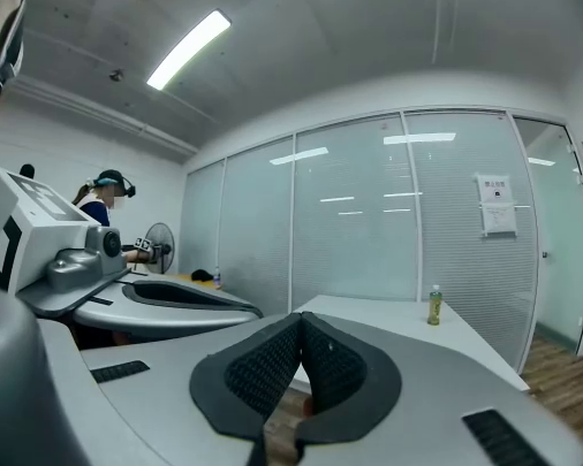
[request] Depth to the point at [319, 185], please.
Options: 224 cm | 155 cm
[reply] 155 cm
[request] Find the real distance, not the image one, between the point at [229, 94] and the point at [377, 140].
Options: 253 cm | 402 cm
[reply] 253 cm
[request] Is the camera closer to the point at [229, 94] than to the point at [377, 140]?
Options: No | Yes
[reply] No
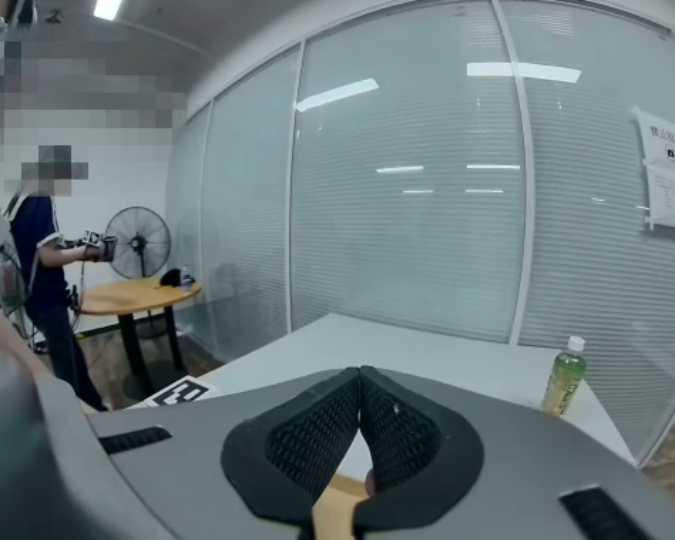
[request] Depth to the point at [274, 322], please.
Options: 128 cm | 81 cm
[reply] 128 cm
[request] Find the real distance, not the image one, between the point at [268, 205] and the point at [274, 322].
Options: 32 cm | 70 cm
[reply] 70 cm
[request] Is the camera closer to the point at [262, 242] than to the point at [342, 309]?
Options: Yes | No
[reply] No
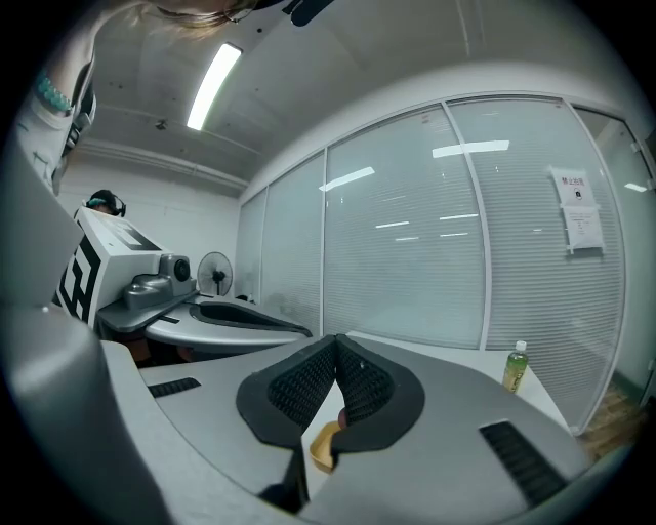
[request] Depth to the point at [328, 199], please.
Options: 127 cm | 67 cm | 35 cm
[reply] 127 cm
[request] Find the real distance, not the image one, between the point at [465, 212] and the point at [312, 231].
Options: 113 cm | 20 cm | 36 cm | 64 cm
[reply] 113 cm
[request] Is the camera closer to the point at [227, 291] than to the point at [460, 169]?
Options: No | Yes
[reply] No
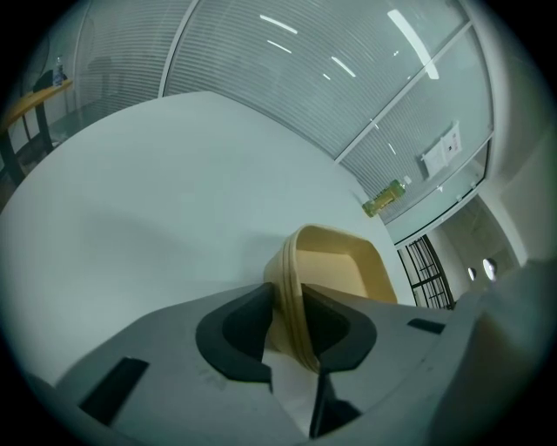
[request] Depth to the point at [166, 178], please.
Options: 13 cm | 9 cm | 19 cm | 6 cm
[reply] 13 cm
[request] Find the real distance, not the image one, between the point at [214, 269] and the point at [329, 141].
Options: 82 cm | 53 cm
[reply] 82 cm
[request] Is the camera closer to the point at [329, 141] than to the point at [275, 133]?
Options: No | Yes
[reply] No
